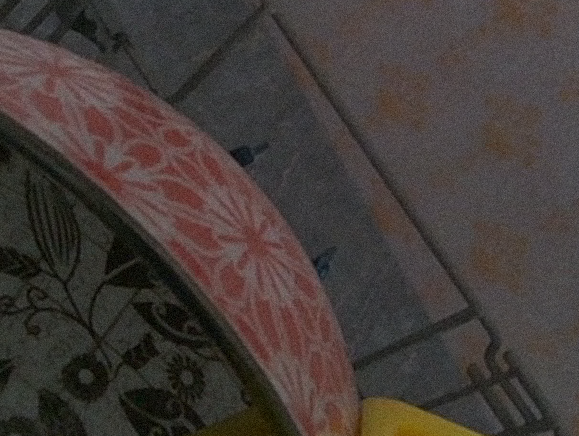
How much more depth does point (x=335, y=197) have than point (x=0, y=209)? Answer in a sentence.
I'd say 0.391 m.

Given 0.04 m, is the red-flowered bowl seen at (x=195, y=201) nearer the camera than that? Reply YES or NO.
NO

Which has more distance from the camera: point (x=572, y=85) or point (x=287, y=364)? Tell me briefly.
Farther: point (x=572, y=85)

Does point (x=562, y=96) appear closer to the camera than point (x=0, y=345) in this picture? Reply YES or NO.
NO

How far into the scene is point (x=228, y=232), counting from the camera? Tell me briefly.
Maybe 0.075 m.

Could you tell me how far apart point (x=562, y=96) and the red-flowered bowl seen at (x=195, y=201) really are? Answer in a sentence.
It's about 0.462 m.

